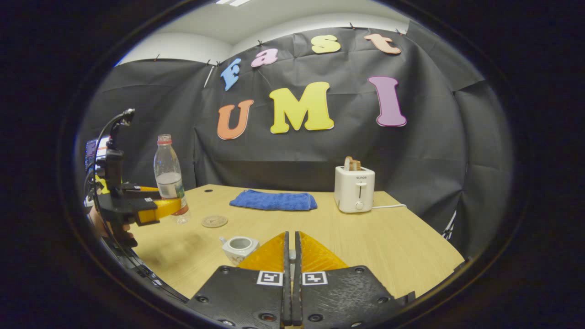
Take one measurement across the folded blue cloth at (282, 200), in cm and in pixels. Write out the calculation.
Physical size ≈ 36.3 cm
Edges: (234, 198), (317, 203)
Apparent size = √((317 - 234)² + (203 - 198)²) = 83 px
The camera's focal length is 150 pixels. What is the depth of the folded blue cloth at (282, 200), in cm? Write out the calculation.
Depth = focal length × physical size / apparent size = 150 × 36.3 / 83 = 65.6 cm
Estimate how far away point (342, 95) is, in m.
0.643
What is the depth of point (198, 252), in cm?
26.3
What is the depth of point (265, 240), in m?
0.356
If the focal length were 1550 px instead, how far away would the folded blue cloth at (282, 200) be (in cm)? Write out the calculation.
Depth = focal length × physical size / apparent size = 1550 × 36.3 / 83 = 677.9 cm
